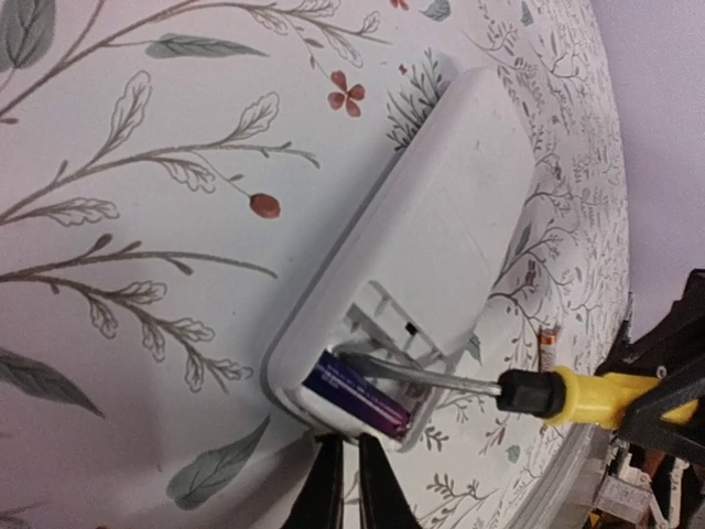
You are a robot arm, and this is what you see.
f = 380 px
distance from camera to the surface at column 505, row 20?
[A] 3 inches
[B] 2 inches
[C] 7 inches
C

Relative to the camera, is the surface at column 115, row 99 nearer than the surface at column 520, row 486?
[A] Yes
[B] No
A

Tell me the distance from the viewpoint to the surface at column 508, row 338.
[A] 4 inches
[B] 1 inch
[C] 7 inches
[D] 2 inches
C

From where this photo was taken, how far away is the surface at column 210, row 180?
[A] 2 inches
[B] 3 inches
B

